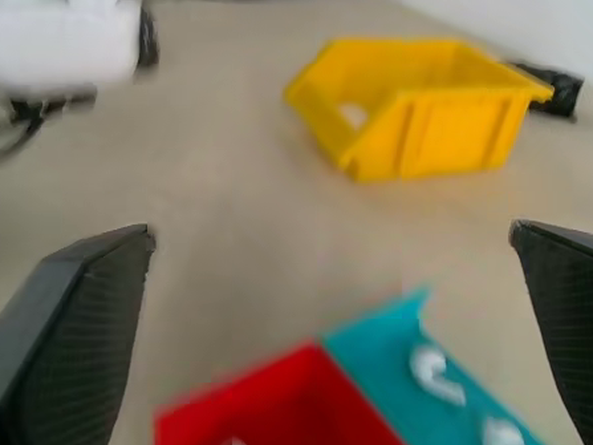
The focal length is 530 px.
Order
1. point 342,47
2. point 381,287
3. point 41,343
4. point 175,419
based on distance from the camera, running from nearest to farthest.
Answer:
point 41,343 < point 175,419 < point 381,287 < point 342,47

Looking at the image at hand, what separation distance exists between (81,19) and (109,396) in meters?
0.134

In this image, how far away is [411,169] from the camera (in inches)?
16.86

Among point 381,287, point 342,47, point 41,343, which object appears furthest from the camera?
point 342,47

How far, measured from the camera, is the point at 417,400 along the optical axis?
263 millimetres

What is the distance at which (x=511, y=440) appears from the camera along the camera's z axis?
240 mm

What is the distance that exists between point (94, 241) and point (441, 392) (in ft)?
0.730

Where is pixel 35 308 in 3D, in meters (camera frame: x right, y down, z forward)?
(-0.032, 0.011, 0.065)

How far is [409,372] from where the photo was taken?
275mm

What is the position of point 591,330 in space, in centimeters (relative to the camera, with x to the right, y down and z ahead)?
(4.3, 1.6, 7.5)

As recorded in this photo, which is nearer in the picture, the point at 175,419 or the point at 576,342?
the point at 576,342

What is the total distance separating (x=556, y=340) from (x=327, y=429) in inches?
6.90

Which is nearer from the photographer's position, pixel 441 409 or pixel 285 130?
pixel 441 409

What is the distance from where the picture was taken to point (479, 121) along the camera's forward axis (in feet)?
1.395

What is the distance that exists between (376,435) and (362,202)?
23.1cm

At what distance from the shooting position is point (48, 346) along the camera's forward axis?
0.062 m

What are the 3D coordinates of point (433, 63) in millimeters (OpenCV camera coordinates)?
(137, -159, 515)

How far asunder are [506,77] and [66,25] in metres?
0.415

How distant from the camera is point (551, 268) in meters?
0.088

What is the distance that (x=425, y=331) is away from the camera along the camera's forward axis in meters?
0.306

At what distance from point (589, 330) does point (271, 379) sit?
17.7 centimetres

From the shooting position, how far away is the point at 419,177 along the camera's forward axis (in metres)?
0.463

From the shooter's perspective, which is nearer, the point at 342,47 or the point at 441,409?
the point at 441,409
